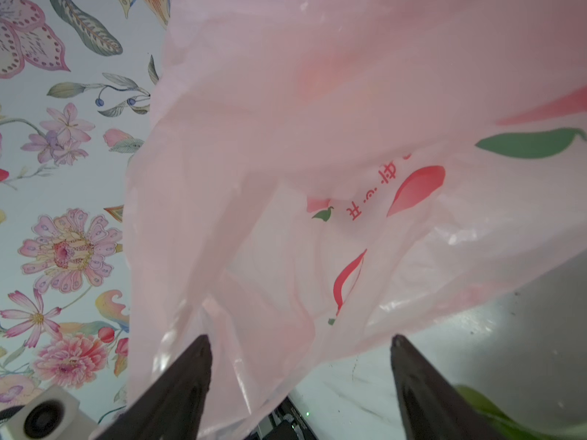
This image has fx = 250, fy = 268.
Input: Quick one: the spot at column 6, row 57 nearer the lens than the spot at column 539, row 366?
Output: No.
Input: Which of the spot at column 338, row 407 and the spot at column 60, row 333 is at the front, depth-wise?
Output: The spot at column 338, row 407.
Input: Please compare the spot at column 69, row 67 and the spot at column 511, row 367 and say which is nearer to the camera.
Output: The spot at column 511, row 367.
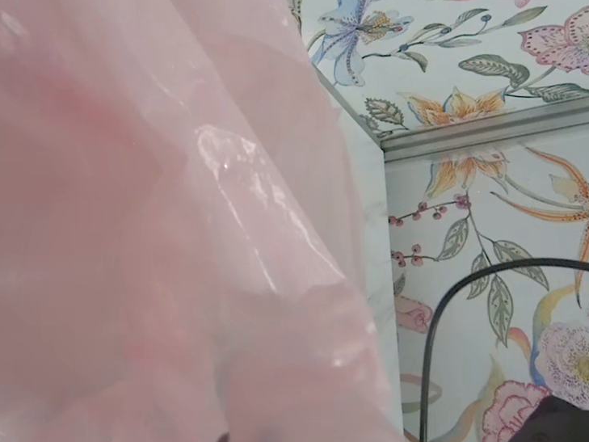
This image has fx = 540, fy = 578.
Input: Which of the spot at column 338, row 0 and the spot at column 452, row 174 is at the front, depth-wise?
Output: The spot at column 338, row 0.
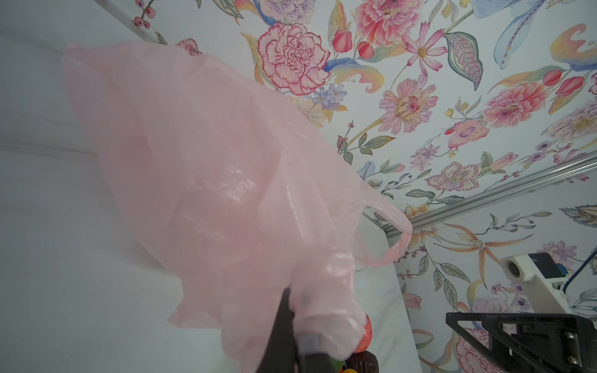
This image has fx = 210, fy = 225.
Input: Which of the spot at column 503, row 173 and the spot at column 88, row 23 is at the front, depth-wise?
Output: The spot at column 88, row 23.
